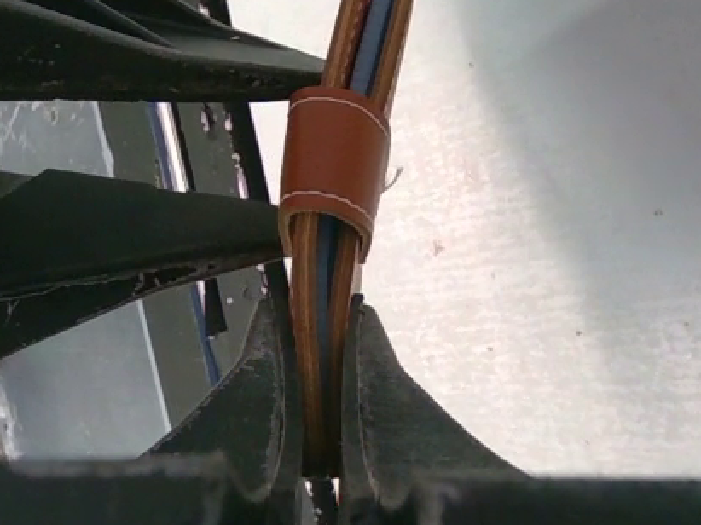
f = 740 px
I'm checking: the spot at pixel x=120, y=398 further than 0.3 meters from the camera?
yes
